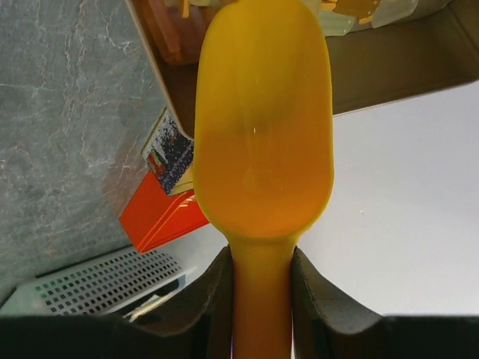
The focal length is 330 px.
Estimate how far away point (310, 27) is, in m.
0.125
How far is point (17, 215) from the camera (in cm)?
31.3
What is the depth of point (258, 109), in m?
0.125
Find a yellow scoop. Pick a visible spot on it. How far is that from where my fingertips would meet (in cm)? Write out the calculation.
Where the fingertips would meet: at (262, 248), depth ≈ 14.9 cm
Yellow scoop: at (262, 126), depth ≈ 12.5 cm
Forward = object depth - fingertip depth = 12.5 - 14.9 = -2.4 cm
Right of the fingertips ≈ 0.0 cm
Down from the fingertips ≈ -5.0 cm
Total distance = √(forward² + right² + down²) = √((-2.4)² + 0.0² + (-5.0)²) = 5.5 cm
